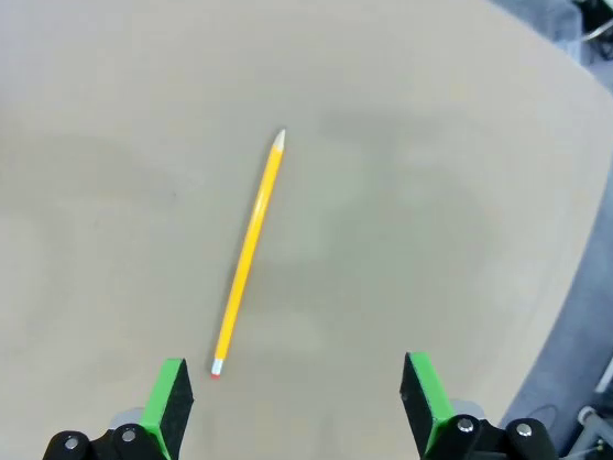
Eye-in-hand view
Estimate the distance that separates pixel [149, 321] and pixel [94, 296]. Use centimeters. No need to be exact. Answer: 5
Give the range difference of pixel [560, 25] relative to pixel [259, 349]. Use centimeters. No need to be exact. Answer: 79
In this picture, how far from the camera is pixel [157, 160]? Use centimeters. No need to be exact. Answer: 25
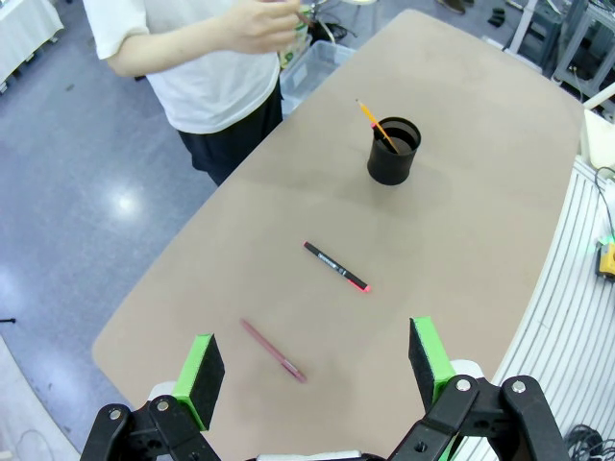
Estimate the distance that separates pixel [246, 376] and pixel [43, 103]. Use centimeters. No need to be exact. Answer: 306
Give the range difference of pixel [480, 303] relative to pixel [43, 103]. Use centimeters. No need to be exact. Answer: -163
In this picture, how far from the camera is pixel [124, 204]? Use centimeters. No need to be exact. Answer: 175
